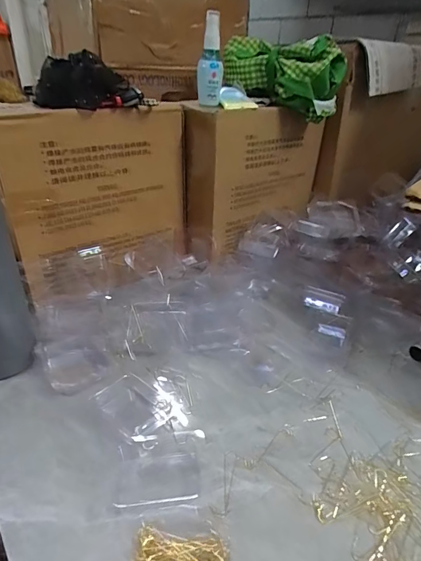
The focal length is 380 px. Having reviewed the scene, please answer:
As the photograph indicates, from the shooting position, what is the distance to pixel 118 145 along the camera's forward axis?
0.554 meters

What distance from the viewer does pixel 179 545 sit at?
0.288 meters

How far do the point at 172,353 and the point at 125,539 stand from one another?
224 millimetres

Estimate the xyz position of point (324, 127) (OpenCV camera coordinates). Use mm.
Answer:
(218, -292, 723)

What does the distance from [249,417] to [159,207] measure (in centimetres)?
38.0

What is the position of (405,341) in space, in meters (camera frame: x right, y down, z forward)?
(0.284, 0.089, 0.539)

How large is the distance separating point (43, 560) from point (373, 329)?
48.1cm

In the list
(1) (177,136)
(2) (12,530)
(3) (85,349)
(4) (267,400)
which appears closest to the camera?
(2) (12,530)

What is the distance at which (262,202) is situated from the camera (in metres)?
0.705

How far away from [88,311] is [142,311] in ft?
0.270

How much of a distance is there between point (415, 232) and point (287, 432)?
0.547 m

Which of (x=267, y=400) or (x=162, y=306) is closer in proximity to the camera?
(x=267, y=400)

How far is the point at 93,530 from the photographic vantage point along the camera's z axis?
30.5 centimetres

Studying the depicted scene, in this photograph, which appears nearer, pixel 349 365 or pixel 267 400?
pixel 267 400

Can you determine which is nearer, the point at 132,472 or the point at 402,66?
the point at 132,472

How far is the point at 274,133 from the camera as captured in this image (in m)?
0.659

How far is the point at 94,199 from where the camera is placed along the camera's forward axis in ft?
1.843

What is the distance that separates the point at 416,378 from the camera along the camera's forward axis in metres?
0.479

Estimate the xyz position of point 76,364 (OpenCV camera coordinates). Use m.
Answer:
(-0.168, 0.106, 0.473)

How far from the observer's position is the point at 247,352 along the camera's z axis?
50.0cm

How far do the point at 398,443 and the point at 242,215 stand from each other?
439 millimetres

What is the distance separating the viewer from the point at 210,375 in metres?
0.469

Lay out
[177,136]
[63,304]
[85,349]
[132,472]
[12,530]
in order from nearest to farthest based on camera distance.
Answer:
[12,530], [132,472], [85,349], [63,304], [177,136]
